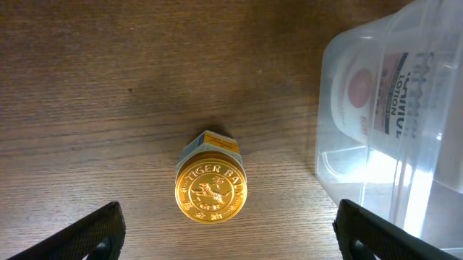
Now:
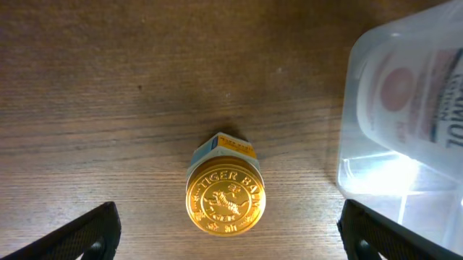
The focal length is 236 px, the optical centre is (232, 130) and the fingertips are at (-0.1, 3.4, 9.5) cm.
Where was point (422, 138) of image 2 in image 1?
[379, 130]
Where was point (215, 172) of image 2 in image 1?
[201, 165]
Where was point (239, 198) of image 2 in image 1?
[223, 188]
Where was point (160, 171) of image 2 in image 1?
[152, 168]
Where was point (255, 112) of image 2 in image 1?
[238, 111]
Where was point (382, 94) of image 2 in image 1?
[349, 92]
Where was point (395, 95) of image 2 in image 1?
[358, 93]
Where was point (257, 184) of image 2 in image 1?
[239, 176]
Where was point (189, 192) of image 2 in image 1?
[177, 185]
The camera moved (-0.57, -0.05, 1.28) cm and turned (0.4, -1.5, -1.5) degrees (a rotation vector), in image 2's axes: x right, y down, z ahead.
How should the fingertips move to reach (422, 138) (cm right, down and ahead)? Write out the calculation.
In image 1: (379, 130)
Lens distortion: small
Without the rotation = (379, 130) rotated by (-0.4, 1.5, 1.5) degrees = (388, 136)
Disparity in x = 388 − 422 = -34 px
Pixels from centre = 388 − 232 = 156 px
Depth = (focal length × move right − pixels from centre × move ahead) ÷ disparity = (236 × (-0.57) − 156 × 1.28) ÷ (-34) = (-134.52 − 199.68) ÷ (-34) = -334.2 ÷ (-34) = 9.8 cm
Right of the camera ≈ 8.1 cm
Down from the camera ≈ 0.3 cm
From the fingertips = (right, down, depth) − fingertips = (8.1, 0.3, 9.8) − (-0.1, 3.4, 9.5) = (8.2, -3.1, 0.3) cm
Would the fingertips close on that exact spot? no
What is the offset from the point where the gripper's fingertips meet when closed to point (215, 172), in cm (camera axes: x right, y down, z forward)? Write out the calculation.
In image 1: (201, 165)
Lens distortion: small
Without the rotation = (201, 165) rotated by (-0.4, 1.5, 1.5) degrees = (206, 166)
Disparity in x = 206 − 215 = -9 px, too small to triangulate
Depth ≈ 10.8 cm
Right of the camera = (x − centre x) × depth ÷ focal length = (215 − 232) × 10.8 ÷ 236 = -0.8 cm
Down from the camera = (y − centre y) × depth ÷ focal length = (172 − 130) × 10.8 ÷ 236 = 1.9 cm
From the fingertips = (right, down, depth) − fingertips = (-0.8, 1.9, 10.8) − (-0.1, 3.4, 9.5) = (-0.7, -1.5, 1.3) cm
Would the fingertips close on that exact spot? no
